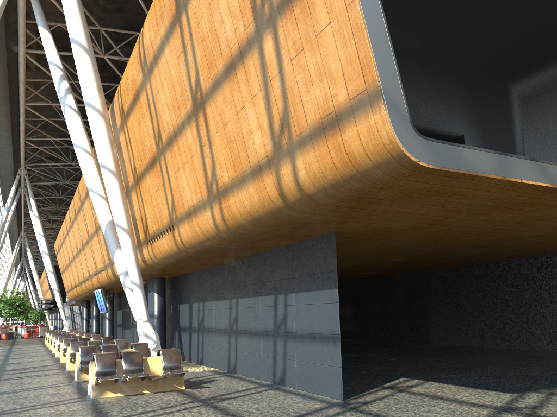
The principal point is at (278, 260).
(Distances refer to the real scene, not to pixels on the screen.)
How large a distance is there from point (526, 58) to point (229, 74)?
10.8 m

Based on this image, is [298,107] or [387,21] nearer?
[298,107]

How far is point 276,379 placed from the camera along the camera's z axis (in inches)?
421

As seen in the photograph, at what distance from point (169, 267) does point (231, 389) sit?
222 inches

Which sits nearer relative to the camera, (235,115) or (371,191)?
(371,191)

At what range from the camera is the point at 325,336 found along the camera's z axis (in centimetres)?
898

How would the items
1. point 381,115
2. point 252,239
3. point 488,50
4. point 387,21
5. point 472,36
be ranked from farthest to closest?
point 488,50 → point 472,36 → point 387,21 → point 252,239 → point 381,115

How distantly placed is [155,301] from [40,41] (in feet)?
57.2

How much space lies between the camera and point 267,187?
713 centimetres

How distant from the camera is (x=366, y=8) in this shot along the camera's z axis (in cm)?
480

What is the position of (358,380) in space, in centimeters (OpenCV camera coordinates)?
(181, 272, 1087)

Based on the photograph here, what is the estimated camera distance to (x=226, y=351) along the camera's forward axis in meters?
13.3

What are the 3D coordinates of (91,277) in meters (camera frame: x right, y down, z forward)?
(-9.86, 0.88, 25.24)

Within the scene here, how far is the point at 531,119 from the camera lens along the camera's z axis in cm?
1515

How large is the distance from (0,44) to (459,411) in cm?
2425

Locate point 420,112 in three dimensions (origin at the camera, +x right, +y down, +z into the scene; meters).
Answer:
(3.95, -4.13, 13.31)

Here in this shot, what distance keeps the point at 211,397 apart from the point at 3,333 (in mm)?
38419

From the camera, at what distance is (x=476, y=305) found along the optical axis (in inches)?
735

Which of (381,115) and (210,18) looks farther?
(210,18)

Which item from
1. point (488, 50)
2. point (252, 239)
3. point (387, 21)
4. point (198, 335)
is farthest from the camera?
point (198, 335)

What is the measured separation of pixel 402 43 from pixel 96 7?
1853 centimetres

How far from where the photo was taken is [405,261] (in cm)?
1507

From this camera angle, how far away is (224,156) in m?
8.13
